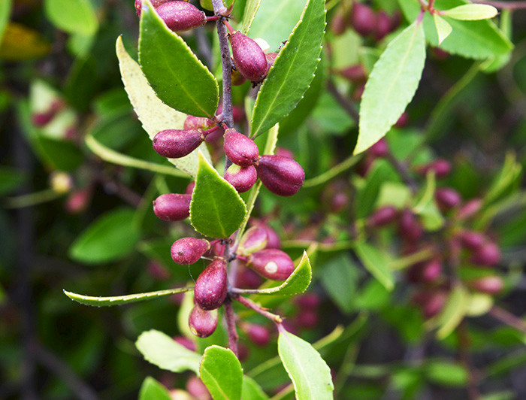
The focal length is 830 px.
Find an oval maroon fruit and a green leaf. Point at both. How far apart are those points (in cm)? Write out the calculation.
Oval maroon fruit: pixel (212, 286), depth ≈ 14.5 cm
Green leaf: pixel (153, 107), depth ≈ 15.6 cm
Difference in the image plane ≈ 3.4 cm
Depth difference = 15.6 - 14.5 = 1.1 cm
Total distance = sqrt(difference in the image plane^2 + depth difference^2) = sqrt(3.4^2 + 1.1^2) = 3.6 cm
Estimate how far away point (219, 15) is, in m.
0.142
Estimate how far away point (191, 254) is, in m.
0.146
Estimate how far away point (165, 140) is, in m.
0.144
